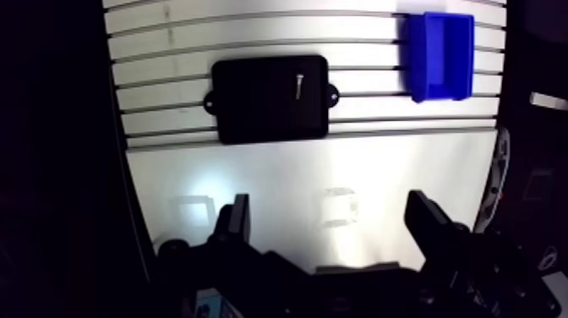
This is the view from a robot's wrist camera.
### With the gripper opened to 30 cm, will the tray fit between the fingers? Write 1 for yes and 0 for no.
1

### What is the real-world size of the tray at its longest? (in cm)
Roughly 24.3 cm at its longest.

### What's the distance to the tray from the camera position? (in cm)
About 57.3 cm from the camera.

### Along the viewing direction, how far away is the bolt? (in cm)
It's 55.1 cm away.

